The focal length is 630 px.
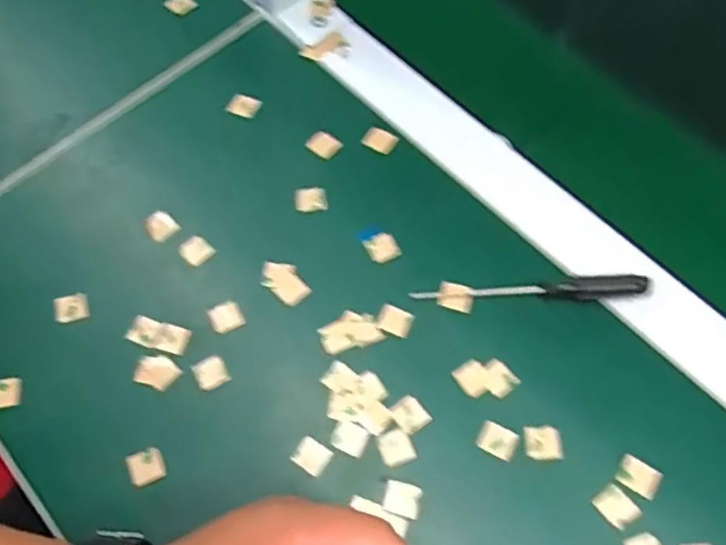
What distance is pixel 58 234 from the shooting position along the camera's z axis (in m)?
0.384

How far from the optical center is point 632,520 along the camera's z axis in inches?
12.33

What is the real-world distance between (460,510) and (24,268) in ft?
0.939

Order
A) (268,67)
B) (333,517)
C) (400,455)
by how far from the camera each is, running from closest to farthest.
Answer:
1. (333,517)
2. (400,455)
3. (268,67)

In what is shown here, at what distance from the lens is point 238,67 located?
432 millimetres

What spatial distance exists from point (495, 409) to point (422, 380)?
0.137 ft

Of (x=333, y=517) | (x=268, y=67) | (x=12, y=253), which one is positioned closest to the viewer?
(x=333, y=517)

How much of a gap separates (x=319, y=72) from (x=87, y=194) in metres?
0.174

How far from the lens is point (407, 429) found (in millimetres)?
333

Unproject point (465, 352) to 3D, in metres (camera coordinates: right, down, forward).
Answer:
(0.057, 0.044, 0.349)

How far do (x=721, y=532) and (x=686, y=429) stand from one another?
51 mm

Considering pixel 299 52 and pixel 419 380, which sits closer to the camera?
pixel 419 380

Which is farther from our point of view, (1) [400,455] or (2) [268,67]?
(2) [268,67]

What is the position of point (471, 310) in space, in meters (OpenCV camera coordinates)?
(0.062, 0.022, 0.360)

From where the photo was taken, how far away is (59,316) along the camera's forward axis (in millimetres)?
365

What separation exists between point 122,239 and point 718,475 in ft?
1.175

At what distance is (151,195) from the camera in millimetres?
397

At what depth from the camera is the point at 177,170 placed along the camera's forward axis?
406 millimetres

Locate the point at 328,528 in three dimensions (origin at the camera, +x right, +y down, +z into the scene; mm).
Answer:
(-14, 102, 251)

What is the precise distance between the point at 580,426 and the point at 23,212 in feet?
1.153

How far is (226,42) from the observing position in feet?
1.459

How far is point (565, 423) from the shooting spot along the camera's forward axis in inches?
13.12

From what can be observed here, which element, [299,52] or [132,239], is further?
[299,52]
